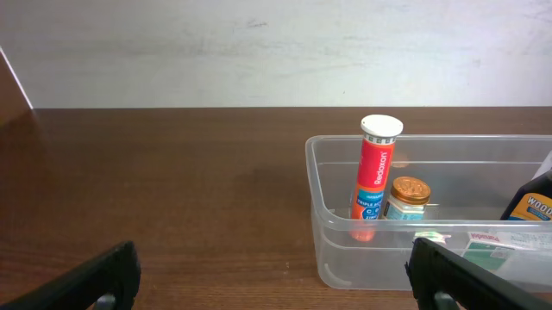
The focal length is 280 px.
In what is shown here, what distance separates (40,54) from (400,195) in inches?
28.47

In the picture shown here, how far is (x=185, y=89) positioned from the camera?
0.610 m

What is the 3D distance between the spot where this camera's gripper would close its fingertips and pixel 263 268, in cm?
20.4

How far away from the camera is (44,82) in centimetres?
60.3

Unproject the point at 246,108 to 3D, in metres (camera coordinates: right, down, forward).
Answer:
(-0.068, -0.106, 0.622)

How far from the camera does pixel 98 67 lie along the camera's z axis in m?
0.585

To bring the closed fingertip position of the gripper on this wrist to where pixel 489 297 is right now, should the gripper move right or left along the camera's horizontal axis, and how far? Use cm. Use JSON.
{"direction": "right", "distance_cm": 4.8}

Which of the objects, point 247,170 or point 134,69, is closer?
point 247,170

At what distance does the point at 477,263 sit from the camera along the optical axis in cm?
23.9

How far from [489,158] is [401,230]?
0.622 feet

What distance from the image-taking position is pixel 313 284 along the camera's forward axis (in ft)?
0.876

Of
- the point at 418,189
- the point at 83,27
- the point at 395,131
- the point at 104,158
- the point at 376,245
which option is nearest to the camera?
the point at 376,245

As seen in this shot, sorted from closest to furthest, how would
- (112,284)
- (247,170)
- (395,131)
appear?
1. (112,284)
2. (395,131)
3. (247,170)

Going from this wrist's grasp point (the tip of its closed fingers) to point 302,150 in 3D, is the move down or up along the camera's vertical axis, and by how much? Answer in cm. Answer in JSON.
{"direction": "up", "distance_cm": 4.3}

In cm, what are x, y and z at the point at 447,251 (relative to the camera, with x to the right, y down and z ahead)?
(5.0, 2.8, 8.1)

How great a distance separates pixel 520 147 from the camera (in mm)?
304

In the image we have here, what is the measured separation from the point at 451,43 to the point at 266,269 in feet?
1.864

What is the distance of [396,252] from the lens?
215 millimetres

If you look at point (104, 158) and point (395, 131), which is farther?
point (104, 158)

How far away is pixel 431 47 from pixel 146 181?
58.5 cm

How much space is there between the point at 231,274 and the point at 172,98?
1.518 feet

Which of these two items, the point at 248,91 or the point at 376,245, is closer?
the point at 376,245

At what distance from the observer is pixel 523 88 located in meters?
0.603

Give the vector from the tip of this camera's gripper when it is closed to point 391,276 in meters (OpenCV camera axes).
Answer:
(0.098, 0.070, 0.142)

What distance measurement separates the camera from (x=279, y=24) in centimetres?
54.1

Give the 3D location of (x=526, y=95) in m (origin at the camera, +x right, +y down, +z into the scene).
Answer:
(0.550, -0.134, 0.611)

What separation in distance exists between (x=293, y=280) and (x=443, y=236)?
0.139 metres
